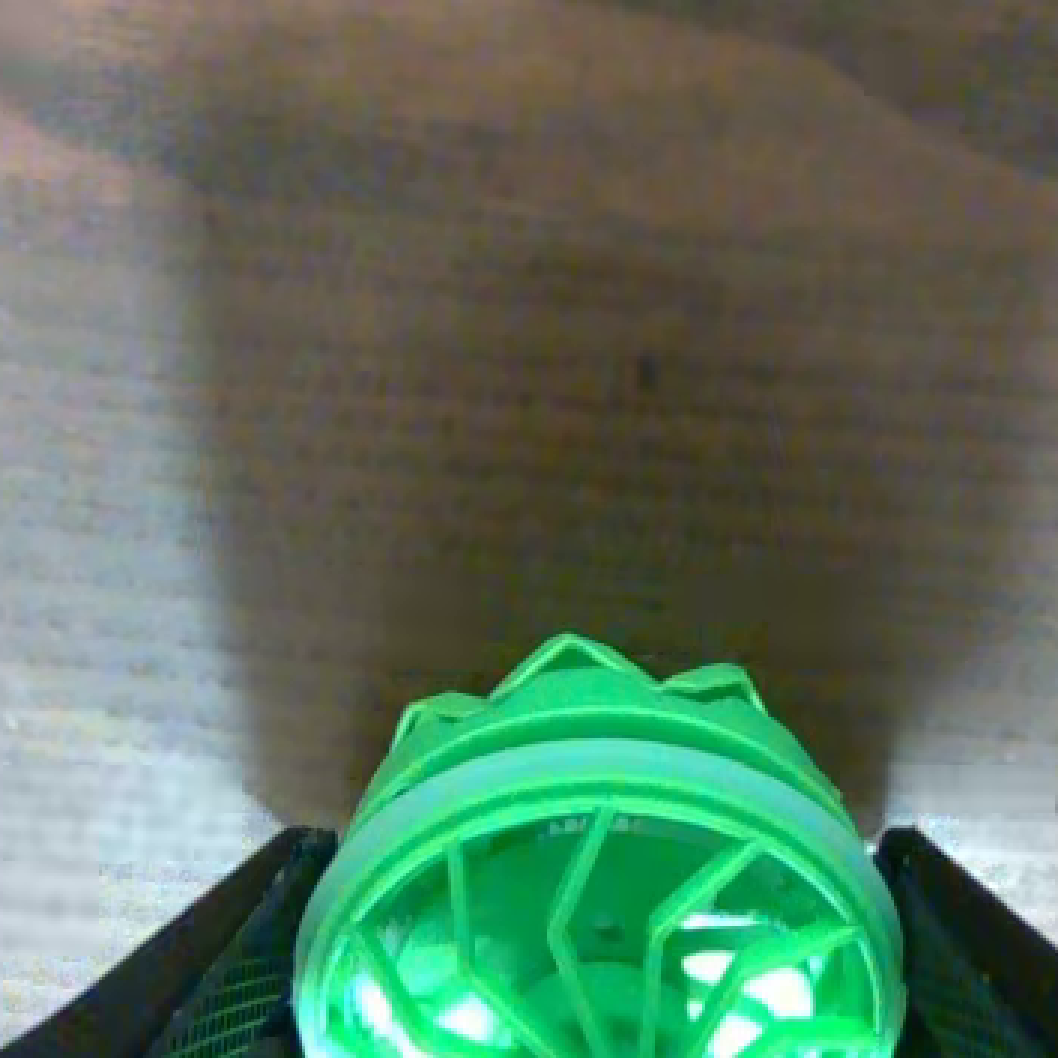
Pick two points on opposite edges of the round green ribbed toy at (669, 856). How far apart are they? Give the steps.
True size ≈ 4.1 cm
Opposite edges: (339, 856), (865, 856)
Apparent size = 865 - 339 = 526 px
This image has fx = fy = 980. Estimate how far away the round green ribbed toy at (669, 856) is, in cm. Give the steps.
Distance = focal length · true size / apparent size = 980 · 4.1 / 526 = 7.6 cm
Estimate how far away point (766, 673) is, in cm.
9.6
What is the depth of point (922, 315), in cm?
8.4
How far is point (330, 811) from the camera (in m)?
0.10
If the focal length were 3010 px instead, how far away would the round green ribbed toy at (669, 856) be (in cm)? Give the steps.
Distance = focal length · true size / apparent size = 3010 · 4.1 / 526 = 23.5 cm
